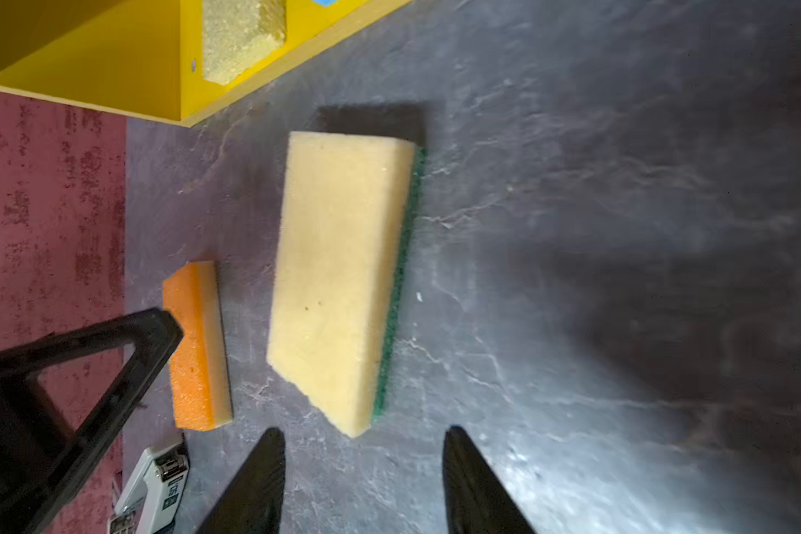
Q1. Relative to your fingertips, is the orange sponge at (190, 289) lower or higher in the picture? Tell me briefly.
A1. In the picture, the orange sponge at (190, 289) appears higher than the fingertips.

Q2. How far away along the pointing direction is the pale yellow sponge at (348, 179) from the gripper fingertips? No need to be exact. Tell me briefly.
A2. Close to 9 centimeters.

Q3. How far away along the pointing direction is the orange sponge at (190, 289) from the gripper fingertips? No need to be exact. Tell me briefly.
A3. Close to 18 centimeters.

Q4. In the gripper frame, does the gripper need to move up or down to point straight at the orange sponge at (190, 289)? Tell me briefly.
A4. It's down.

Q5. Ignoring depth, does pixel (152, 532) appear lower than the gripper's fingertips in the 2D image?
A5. Yes.

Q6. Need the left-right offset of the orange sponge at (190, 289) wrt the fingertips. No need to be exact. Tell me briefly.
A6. Just about 13 centimeters left.

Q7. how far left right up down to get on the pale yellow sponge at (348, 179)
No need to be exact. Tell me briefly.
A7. Approximately 0 centimeters left and 4 centimeters up.

